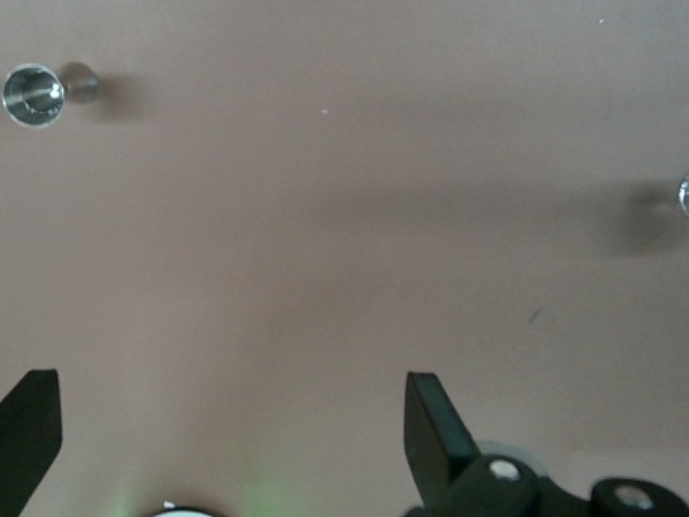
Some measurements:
Input: What is the vertical displacement of the jigger at x=35, y=95 from the gripper axis in the gripper frame? Roughly is fine.
Output: up: 107 millimetres
Input: Report the distance the jigger at x=35, y=95 lies ahead of the fingertips along the gripper's heading. Roughly is fine.
Output: 304 millimetres
Input: Must the end effector translate rightward to align with the jigger at x=35, y=95? Return a boolean.
Output: false
